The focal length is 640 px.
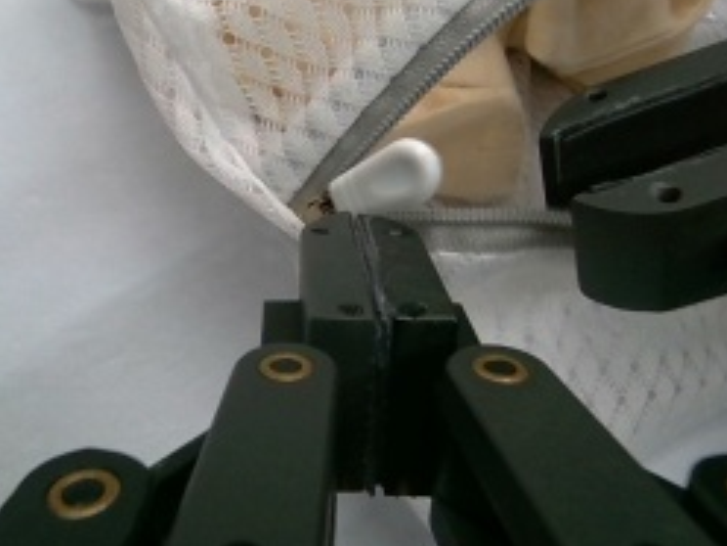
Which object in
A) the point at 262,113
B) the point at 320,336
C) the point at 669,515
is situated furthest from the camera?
the point at 262,113

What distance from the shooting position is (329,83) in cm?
11.1

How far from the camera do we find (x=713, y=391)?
0.15 meters

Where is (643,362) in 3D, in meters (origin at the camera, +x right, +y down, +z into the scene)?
(0.058, 0.019, 0.141)

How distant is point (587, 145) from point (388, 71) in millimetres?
34

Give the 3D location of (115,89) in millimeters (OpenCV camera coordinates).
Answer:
(-64, -47, 157)

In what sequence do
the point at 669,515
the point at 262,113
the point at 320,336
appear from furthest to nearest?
the point at 262,113 → the point at 320,336 → the point at 669,515

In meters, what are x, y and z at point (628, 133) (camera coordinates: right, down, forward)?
(0.042, -0.022, 0.106)

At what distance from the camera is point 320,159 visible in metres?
0.10

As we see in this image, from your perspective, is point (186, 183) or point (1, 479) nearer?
point (1, 479)

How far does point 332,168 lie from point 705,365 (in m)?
0.10

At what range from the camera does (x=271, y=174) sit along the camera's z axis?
0.11 metres

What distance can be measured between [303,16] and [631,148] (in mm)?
60

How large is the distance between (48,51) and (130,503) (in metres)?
0.14

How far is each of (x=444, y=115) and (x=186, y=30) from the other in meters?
0.06

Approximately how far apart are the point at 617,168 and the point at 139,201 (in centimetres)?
9.9

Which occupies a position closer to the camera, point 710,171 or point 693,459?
point 710,171

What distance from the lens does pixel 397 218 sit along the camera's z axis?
0.10 meters

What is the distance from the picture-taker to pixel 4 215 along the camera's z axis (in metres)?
0.13

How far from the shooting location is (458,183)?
0.527ft

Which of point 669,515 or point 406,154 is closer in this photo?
point 669,515

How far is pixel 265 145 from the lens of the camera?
11.2cm

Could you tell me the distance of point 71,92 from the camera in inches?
5.98
